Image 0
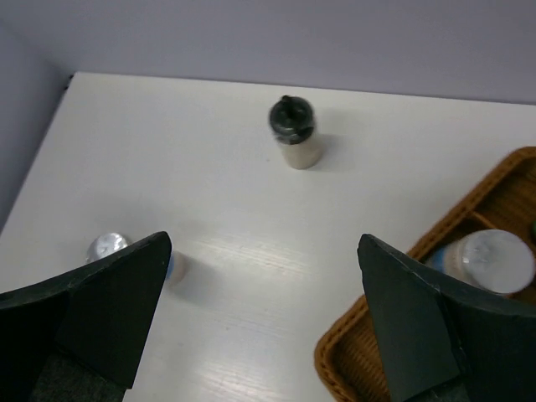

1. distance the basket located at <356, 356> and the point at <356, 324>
about 3.9 cm
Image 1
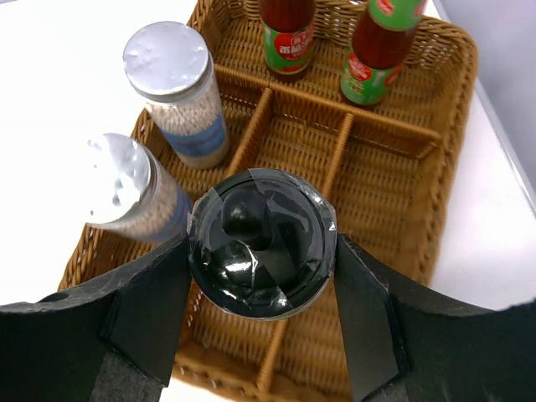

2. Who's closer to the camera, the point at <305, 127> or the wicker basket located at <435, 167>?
the wicker basket located at <435, 167>
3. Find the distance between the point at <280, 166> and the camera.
about 35.4 cm
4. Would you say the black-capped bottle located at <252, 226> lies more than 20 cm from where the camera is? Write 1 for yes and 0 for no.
0
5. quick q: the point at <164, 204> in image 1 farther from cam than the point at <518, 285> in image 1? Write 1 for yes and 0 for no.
0
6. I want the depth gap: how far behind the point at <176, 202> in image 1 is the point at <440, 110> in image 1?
about 8.8 cm
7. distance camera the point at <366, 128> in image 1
about 33.0 cm
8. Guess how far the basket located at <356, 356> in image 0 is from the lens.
about 42.4 cm
